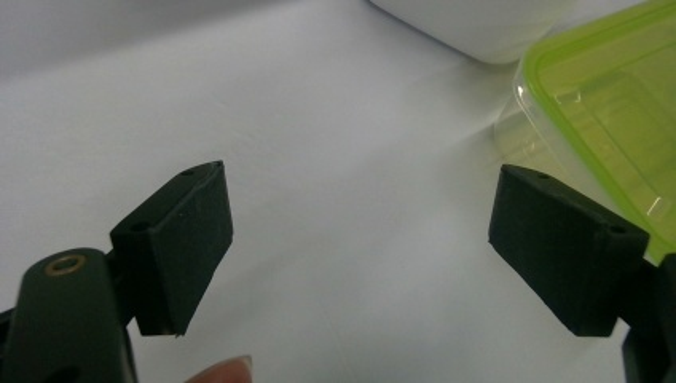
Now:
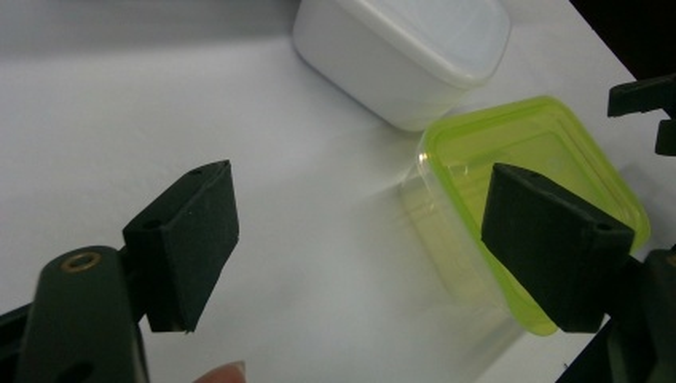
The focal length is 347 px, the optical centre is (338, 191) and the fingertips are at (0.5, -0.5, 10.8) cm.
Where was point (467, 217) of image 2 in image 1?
[584, 151]
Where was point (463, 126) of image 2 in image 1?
[570, 45]
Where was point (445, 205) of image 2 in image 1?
[555, 140]
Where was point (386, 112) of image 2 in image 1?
[470, 46]
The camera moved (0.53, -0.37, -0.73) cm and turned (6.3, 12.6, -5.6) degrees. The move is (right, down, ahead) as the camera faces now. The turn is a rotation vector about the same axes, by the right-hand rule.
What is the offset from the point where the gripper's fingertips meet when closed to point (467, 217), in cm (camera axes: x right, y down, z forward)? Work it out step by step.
In image 1: (584, 151)
Lens distortion: small
Corrected for the turn = (584, 151) rotated by (-6.3, -12.6, 5.6) degrees = (484, 210)
Shift in x = 484 − 467 = 17 px
Pixels from centre = 484 − 338 = 146 px
Depth = (focal length × move right − pixels from centre × move ahead) ÷ shift = (347 × 0.53 − 146 × (-0.73)) ÷ 17 = (183.91 − (-106.58)) ÷ 17 = 290.49 ÷ 17 = 17.1 cm
Right of the camera = (x − centre x) × depth ÷ focal length = (467 − 338) × 17.1 ÷ 347 = 6.4 cm
Down from the camera = (y − centre y) × depth ÷ focal length = (217 − 191) × 17.1 ÷ 347 = 1.3 cm
From the fingertips = (right, down, depth) − fingertips = (6.4, 1.3, 17.1) − (0.5, -0.5, 10.8) = (5.9, 1.8, 6.3) cm
Between the fingers? no
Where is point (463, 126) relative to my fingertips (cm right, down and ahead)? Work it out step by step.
In image 1: (570, 45)
Lens distortion: small, but the shift is too small to rely on once the turn is undone
Depth ≈ 19.1 cm
Right of the camera = (x − centre x) × depth ÷ focal length = (463 − 338) × 19.1 ÷ 347 = 6.9 cm
Down from the camera = (y − centre y) × depth ÷ focal length = (126 − 191) × 19.1 ÷ 347 = -3.6 cm
From the fingertips = (right, down, depth) − fingertips = (6.9, -3.6, 19.1) − (0.5, -0.5, 10.8) = (6.4, -3.1, 8.3) cm
Between the fingers? no
